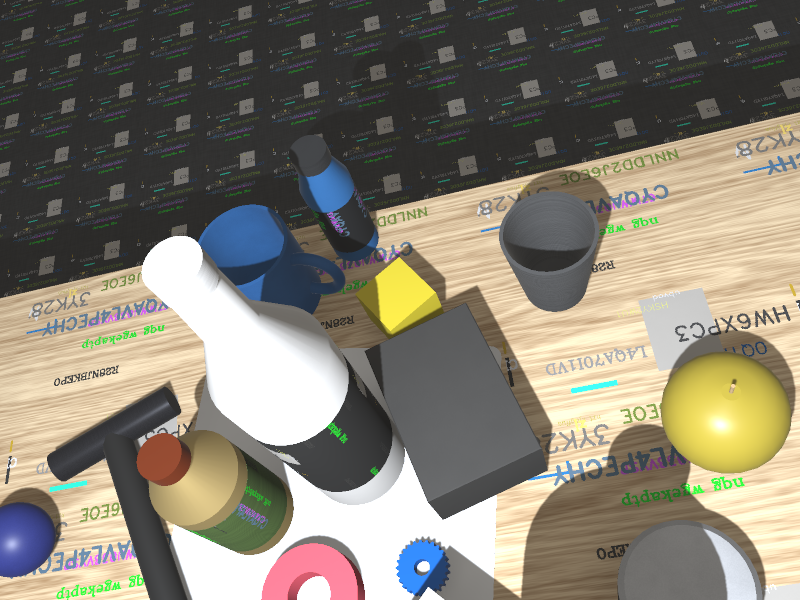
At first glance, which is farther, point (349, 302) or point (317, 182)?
point (349, 302)

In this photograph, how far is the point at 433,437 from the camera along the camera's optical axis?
1.805 ft

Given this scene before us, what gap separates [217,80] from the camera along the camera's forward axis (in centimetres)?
218.2

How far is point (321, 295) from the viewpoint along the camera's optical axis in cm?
69.4

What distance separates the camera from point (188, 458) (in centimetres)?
49.2

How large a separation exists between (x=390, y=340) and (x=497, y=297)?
0.11 m

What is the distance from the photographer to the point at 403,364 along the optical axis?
582 mm

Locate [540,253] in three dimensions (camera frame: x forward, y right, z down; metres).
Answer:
(0.645, 0.115, -0.038)

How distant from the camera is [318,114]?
2.03 metres

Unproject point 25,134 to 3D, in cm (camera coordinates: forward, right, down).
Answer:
(226.8, -107.3, -47.4)

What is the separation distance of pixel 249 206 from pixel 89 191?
1.62m

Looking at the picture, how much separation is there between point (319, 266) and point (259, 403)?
0.21 m

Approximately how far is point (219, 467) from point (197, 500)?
0.02 m

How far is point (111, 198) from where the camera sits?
2.07 metres

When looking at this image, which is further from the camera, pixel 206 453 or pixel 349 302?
pixel 349 302

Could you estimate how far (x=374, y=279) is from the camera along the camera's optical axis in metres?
0.63

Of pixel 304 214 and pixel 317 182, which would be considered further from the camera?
pixel 304 214
